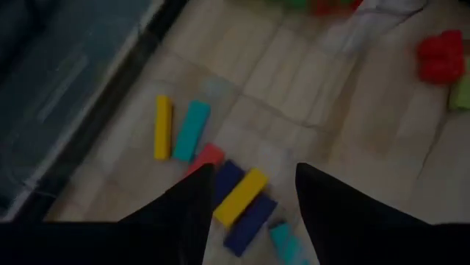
Operator: I want to know how far the cyan block at <198, 112> is from the camera.
Robot: around 11.4 in
Operator: Measure the width of the cyan block at <198, 112> from the image.
Robot: around 0.9 in
Operator: Along whichever side is longest, how long is the cyan block at <198, 112>?
Robot: around 2.9 in
Operator: How far off is the green block at <459, 99> from whoever took this picture?
Robot: around 12.1 in
